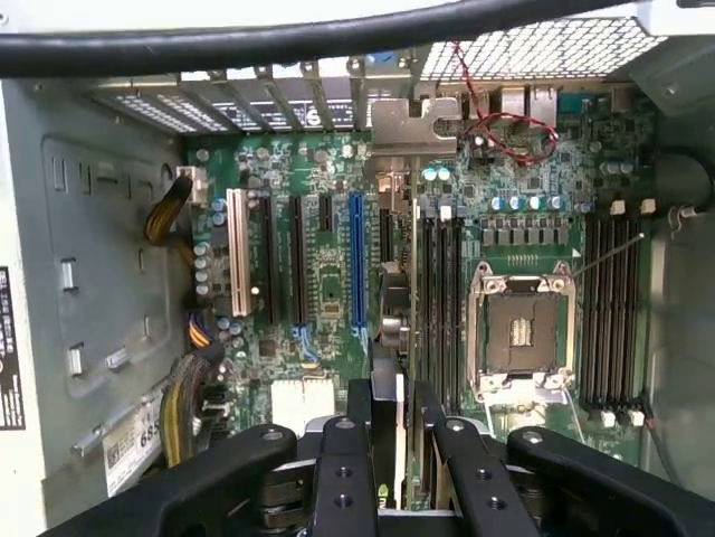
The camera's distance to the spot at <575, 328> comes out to 312 mm.
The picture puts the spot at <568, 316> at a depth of 310 mm.
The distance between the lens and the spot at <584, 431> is 319 mm.
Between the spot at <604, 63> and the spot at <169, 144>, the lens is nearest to the spot at <604, 63>.
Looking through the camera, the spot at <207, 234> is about 307 mm away.
